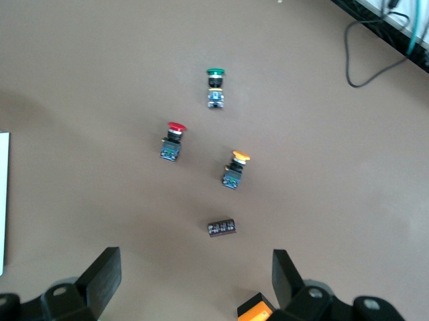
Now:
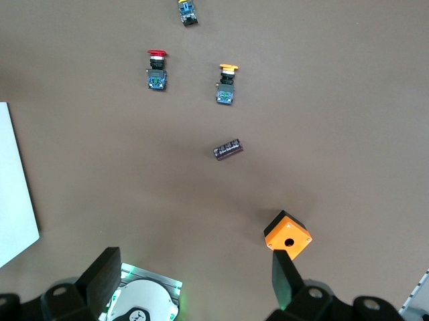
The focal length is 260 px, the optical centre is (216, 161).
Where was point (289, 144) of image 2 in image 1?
[280, 234]
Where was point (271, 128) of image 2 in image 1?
[266, 216]
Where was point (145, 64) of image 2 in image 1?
[162, 132]
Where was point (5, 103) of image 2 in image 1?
[7, 133]
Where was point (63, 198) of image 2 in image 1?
[41, 238]
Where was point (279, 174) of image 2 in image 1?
[264, 259]
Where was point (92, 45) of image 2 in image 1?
[114, 102]
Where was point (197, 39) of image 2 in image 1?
[217, 122]
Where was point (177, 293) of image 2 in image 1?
out of view
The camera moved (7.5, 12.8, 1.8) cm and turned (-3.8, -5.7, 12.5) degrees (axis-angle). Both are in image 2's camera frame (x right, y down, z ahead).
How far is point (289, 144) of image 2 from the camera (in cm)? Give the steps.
Same point in image 1: (280, 234)
Lens distortion: small
Without the rotation = (280, 234) rotated by (3.8, 5.7, -12.5) degrees = (320, 199)
Shift in y = 199 − 144 = 55 px
Pixels from centre = 199 − 161 = 38 px
Depth = (focal length × move down − pixels from centre × move ahead) / shift = (260 × 12.8 − 38 × 1.8) / 55 = (3328 − 68.4) / 55 = 3259.6 / 55 = 59.3 cm
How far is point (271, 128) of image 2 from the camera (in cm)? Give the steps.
Same point in image 1: (266, 216)
Lens distortion: small
Without the rotation = (266, 216) rotated by (3.8, 5.7, -12.5) degrees = (302, 184)
Shift in y = 184 − 128 = 56 px
Pixels from centre = 184 − 161 = 23 px
Depth = (focal length × move down − pixels from centre × move ahead) / shift = (260 × 12.8 − 23 × 1.8) / 56 = (3328 − 41.4) / 56 = 3286.6 / 56 = 58.7 cm
